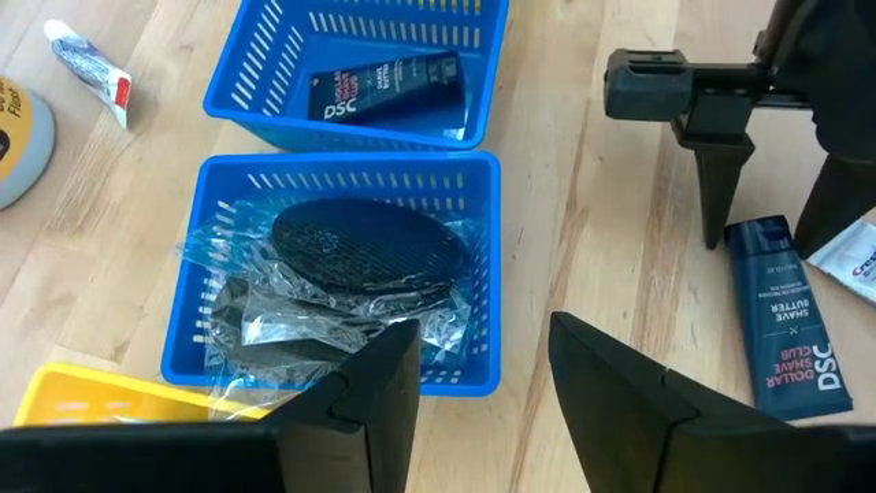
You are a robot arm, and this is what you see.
- Approach-axis distance from fingertips to the blue tray at (342, 167), please.
(a) 16 inches (b) 11 inches (c) 5 inches (d) 7 inches
- (c)
- Must the end effector translate rightward to align with the blue tray at (342, 167)?
(a) Yes (b) No
- (b)
